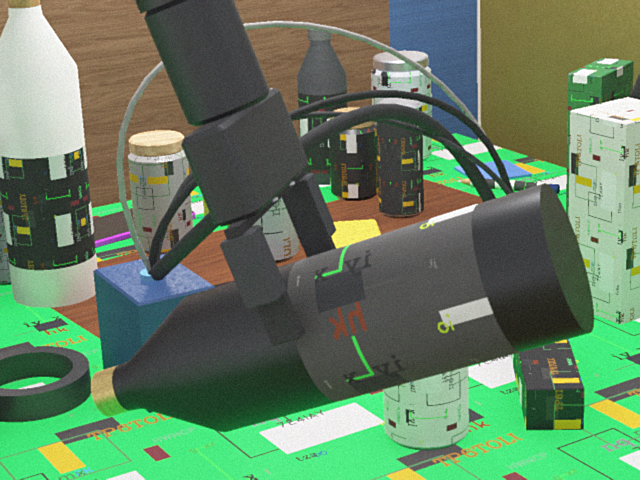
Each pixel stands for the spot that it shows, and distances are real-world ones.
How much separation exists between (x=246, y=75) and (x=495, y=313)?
0.193m

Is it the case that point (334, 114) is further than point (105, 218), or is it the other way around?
point (105, 218)

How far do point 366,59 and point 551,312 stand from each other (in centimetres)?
136.2

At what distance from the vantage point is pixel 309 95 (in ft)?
5.612

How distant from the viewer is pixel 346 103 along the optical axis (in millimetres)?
1732

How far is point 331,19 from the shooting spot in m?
2.015

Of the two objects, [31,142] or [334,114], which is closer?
[334,114]

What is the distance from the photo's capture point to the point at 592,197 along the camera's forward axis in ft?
4.146

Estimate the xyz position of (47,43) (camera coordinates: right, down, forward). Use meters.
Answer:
(-0.261, -0.188, 1.316)

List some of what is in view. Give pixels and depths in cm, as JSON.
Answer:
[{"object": "jar", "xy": [354, 162], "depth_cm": 165.0}, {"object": "bottle", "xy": [368, 318], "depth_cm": 76.8}]

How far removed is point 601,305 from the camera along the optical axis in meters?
1.285

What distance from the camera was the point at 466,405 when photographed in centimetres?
105.9

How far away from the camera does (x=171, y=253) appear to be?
1.115m

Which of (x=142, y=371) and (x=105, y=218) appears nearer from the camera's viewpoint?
(x=142, y=371)

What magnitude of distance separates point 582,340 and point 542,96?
2.257 feet

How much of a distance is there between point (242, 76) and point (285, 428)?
408 millimetres

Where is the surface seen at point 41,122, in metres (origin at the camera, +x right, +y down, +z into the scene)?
(-0.267, -0.113, 1.317)

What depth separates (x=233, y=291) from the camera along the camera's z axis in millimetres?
819
